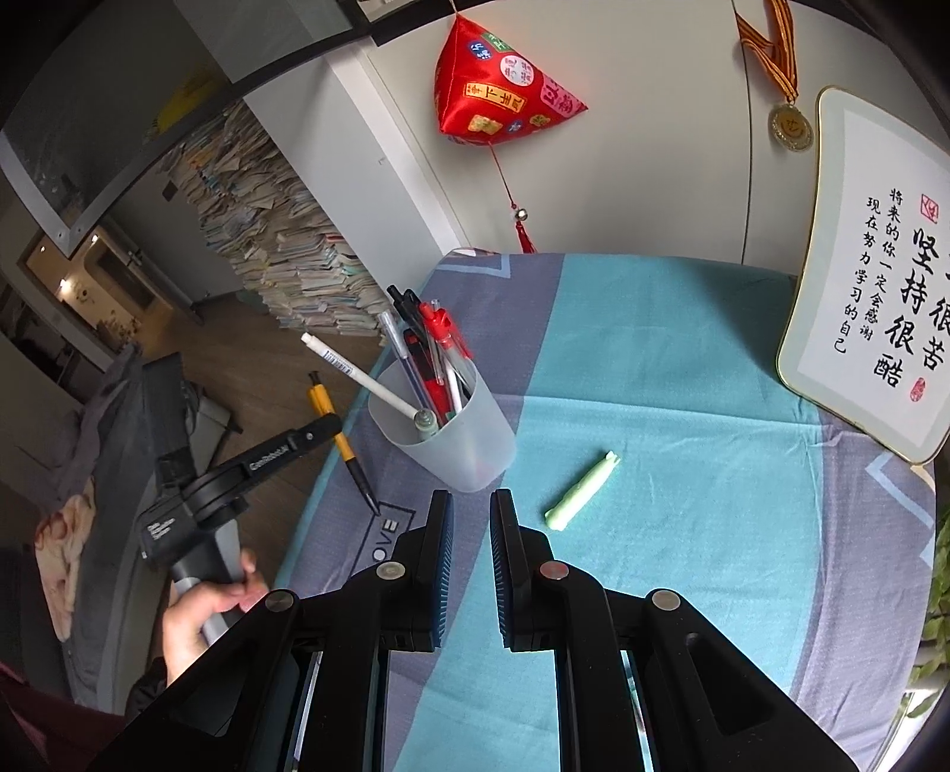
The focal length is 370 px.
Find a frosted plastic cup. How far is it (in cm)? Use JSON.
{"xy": [473, 449], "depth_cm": 23.1}
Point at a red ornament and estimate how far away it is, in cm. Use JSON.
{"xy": [493, 97], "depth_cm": 29.8}
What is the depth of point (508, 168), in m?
0.50
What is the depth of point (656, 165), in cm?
39.2
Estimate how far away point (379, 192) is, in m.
0.57
